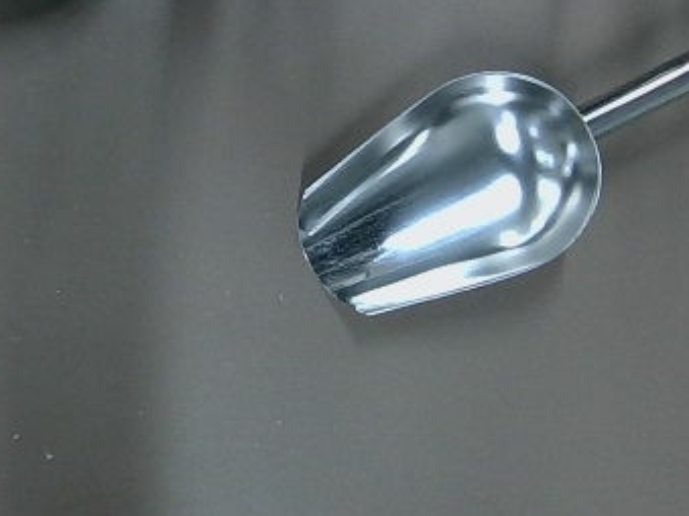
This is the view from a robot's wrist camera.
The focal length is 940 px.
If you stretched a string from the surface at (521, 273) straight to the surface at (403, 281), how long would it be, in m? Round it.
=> Approximately 0.07 meters.
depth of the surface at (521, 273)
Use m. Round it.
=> Approximately 0.50 meters.
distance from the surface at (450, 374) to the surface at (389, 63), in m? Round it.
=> Approximately 0.16 meters.
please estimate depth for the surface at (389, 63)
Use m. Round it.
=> Approximately 0.49 meters.
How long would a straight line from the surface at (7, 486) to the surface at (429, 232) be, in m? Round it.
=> Approximately 0.25 meters.
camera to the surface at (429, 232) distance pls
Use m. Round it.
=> Approximately 0.47 meters.
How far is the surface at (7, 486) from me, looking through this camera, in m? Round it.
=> Approximately 0.47 meters.
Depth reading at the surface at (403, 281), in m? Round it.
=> Approximately 0.47 meters.
